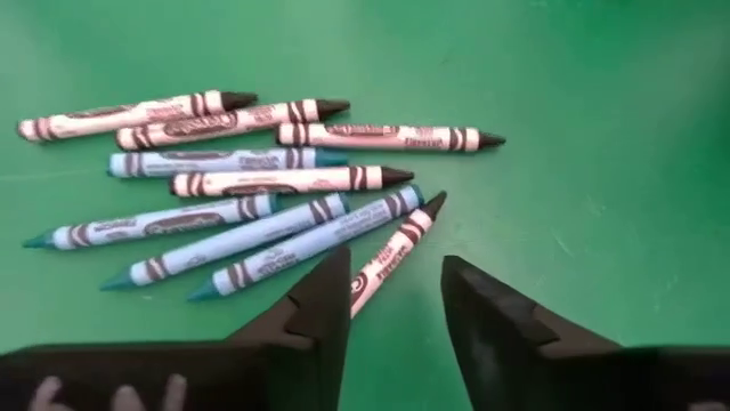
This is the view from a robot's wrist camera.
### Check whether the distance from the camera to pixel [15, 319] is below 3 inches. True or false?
False.

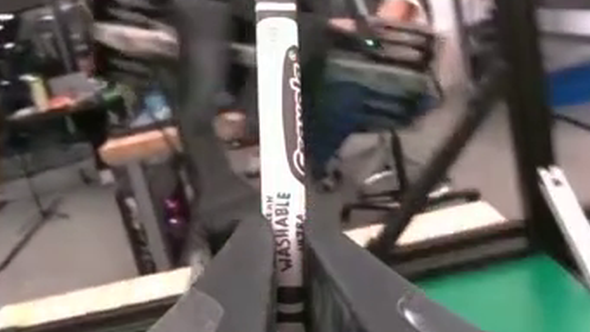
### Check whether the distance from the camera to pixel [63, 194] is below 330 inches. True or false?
True.

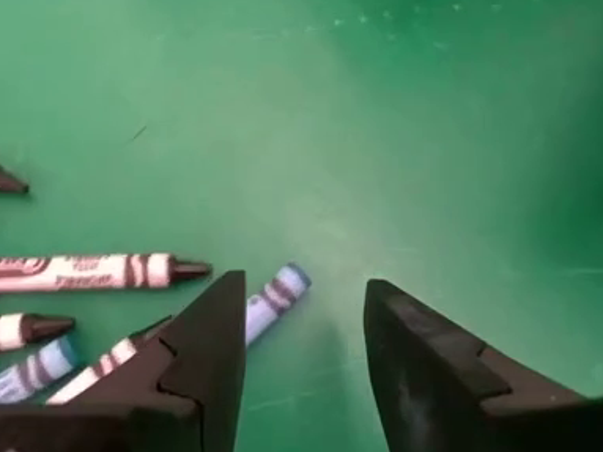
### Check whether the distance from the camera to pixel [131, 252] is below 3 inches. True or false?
False.

